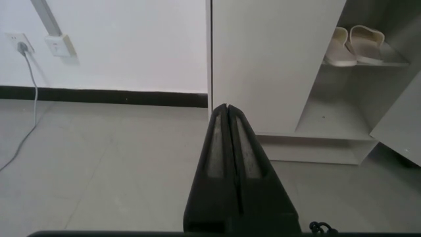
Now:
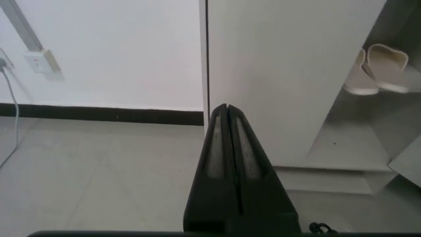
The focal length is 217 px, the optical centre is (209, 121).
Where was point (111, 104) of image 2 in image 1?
[121, 87]
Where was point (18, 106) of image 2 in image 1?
[37, 89]
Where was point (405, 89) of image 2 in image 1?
[381, 61]
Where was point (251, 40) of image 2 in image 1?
[248, 15]
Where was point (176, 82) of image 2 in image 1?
[181, 65]
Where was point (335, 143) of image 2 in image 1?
[324, 117]
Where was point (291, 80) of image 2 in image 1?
[281, 51]
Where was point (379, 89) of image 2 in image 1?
[358, 62]
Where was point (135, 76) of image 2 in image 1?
[144, 60]
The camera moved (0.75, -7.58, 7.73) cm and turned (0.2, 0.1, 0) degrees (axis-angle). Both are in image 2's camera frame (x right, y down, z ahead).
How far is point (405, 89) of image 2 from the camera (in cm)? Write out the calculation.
Same point in image 1: (381, 61)
Lens distortion: small
With the camera's turn undone = (381, 61) rotated by (-0.2, -0.1, 0) degrees = (380, 62)
Shift in y = 62 - 89 = -27 px
Pixels from centre = 62 - 121 = -59 px
Depth = (focal length * move down - pixels from centre * move ahead) / shift = (217 * (-7.58) - (-59) * 7.73) / (-27) = (-1644.86 - (-456.07)) / (-27) = -1188.79 / (-27) = 44.0 cm
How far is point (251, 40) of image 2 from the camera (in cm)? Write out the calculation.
Same point in image 1: (248, 15)
Lens distortion: small
With the camera's turn undone = (248, 15) rotated by (-0.2, -0.1, 0) degrees = (248, 16)
Shift in y = 16 - 40 = -24 px
Pixels from centre = 16 - 121 = -105 px
Depth = (focal length * move down - pixels from centre * move ahead) / shift = (217 * (-7.58) - (-105) * 7.73) / (-24) = (-1644.86 - (-811.65)) / (-24) = -833.21 / (-24) = 34.7 cm
